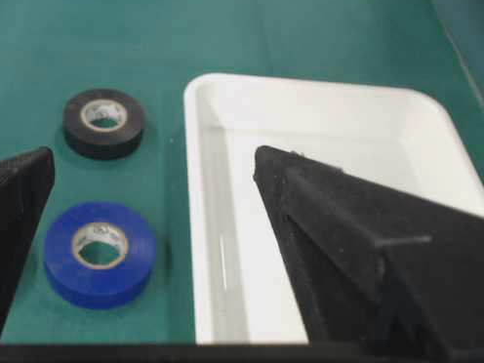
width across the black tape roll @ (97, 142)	0.06 m
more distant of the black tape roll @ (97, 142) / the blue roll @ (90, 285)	the black tape roll
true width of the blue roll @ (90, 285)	0.07 m
